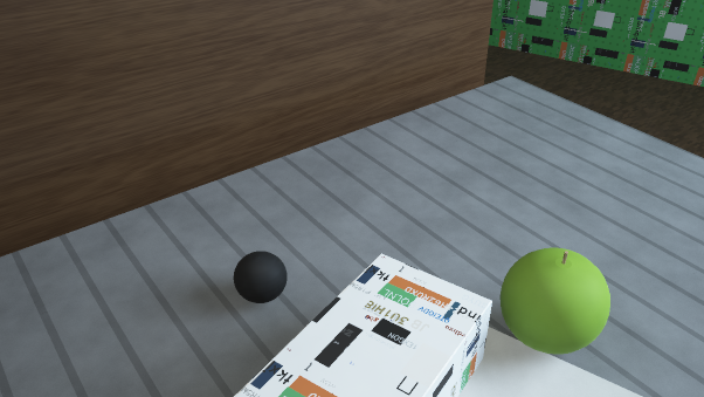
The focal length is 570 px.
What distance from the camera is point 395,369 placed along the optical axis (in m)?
0.34

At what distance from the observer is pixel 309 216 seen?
579 millimetres

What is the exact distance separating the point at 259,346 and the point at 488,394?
177 mm

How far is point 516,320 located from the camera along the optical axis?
15.57 inches

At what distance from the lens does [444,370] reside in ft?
1.11

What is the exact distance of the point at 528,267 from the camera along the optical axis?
39.9cm

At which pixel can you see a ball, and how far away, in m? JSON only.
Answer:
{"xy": [260, 276], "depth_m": 0.454}

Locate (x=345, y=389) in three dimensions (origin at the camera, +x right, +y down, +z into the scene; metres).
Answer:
(-0.004, 0.111, 0.327)

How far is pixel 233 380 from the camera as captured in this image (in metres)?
0.42

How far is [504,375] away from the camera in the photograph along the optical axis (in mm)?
403

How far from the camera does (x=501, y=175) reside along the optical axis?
0.63m

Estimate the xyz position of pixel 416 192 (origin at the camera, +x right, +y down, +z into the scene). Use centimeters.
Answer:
(7.0, -0.6, 60.8)
